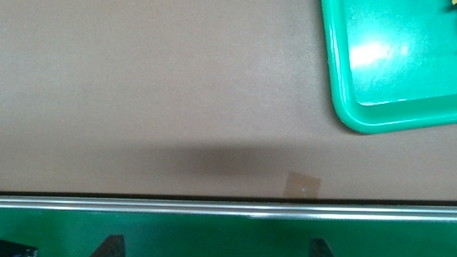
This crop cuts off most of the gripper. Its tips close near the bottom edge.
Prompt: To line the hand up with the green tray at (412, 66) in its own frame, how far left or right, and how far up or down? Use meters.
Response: Right: 0.154 meters, up: 0.101 meters

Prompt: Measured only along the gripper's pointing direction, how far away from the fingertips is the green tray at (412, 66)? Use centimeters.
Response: 10.5 centimeters

